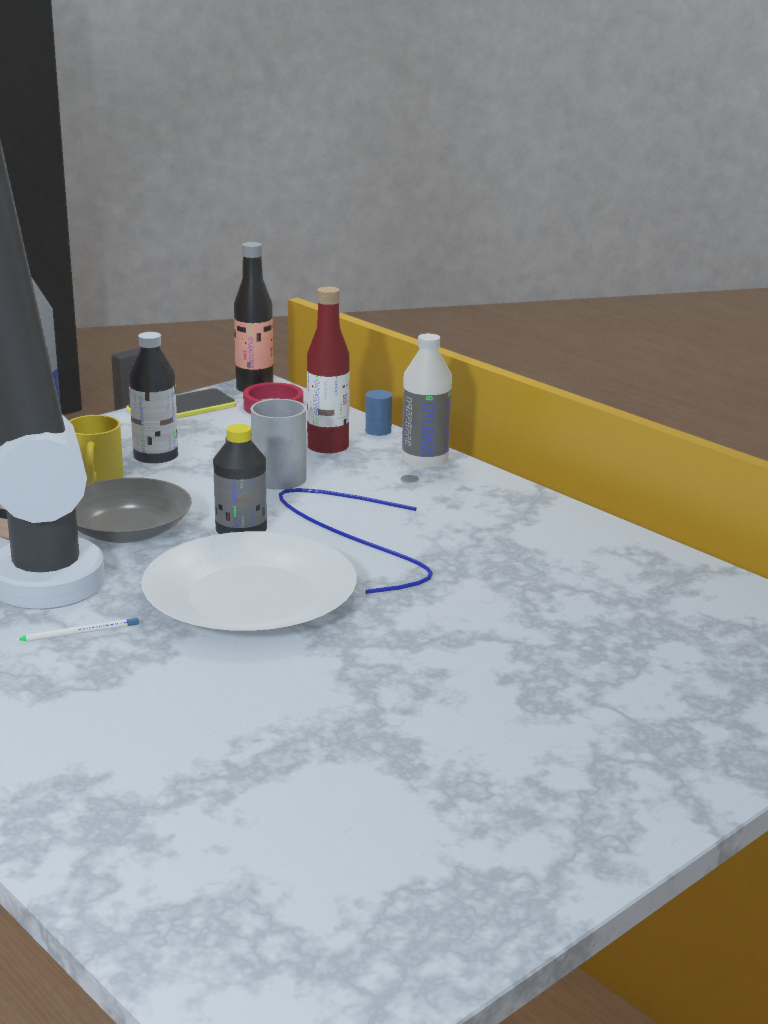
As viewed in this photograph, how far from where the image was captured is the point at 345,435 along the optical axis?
2009 millimetres

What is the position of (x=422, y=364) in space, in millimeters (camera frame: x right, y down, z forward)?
(52, -201, 1919)

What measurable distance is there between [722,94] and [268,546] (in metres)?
4.38

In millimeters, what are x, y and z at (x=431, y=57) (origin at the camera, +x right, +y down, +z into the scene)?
(173, -1653, 5124)

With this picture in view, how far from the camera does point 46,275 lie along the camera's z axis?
4.18 meters

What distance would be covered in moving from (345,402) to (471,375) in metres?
0.20

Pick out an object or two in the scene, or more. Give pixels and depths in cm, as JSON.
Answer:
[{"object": "cylinder", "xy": [378, 413], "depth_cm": 205.7}, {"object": "plate", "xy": [249, 581], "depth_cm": 163.7}]

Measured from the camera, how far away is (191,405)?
2.15 meters

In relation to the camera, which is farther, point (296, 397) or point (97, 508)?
point (296, 397)

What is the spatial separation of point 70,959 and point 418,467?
3.310 feet

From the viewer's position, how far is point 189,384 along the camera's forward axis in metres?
4.66

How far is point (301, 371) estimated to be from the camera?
2346 mm

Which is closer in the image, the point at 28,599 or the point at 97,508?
the point at 28,599

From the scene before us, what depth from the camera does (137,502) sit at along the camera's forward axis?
1814 millimetres

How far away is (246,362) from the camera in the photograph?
7.234ft

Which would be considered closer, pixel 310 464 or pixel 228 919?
pixel 228 919

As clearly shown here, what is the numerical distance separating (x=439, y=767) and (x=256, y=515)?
1.744 ft

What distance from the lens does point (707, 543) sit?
180.6 cm
